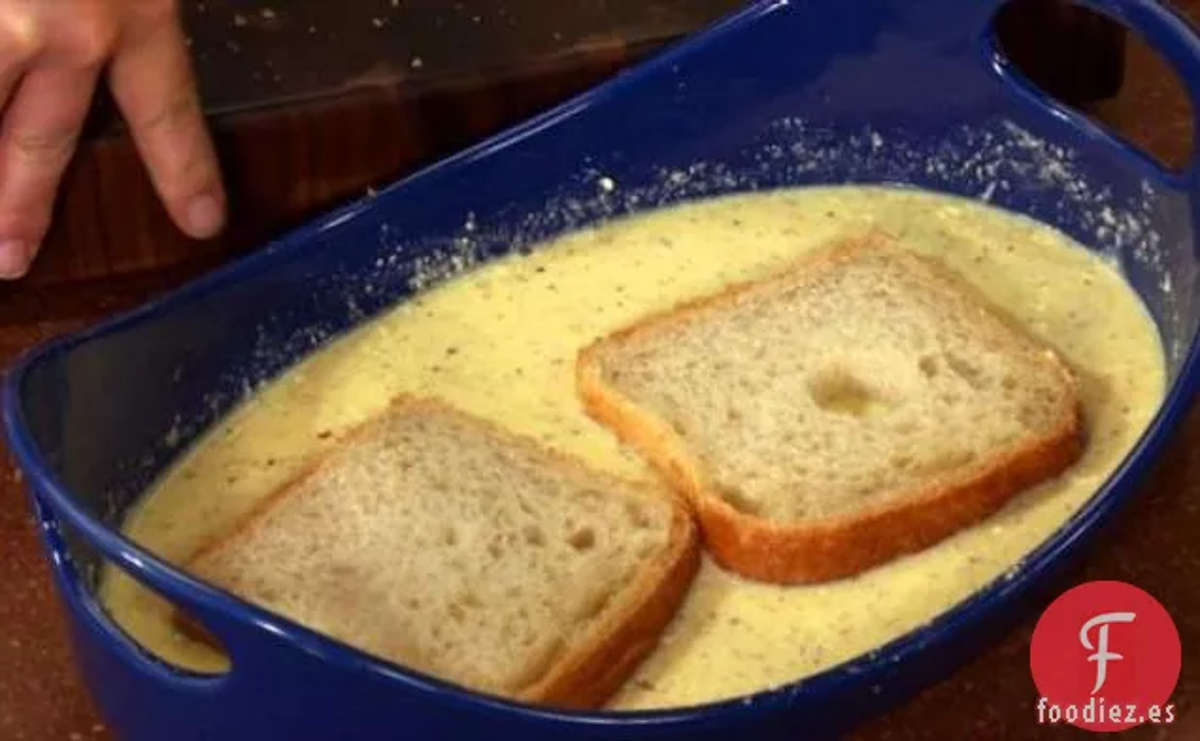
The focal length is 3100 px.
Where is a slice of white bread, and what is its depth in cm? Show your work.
Location: (466, 557)
Endpoints: (202, 549), (685, 587)
Apparent span = √((685 - 202)² + (587 - 549)²) = 484 px
Physical span ≈ 11.5 cm
Distance = focal length · physical span / apparent span = 3100 · 11.5 / 484 = 73.7 cm
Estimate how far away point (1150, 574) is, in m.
0.755
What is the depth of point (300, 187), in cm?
84.8
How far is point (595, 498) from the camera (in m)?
0.751
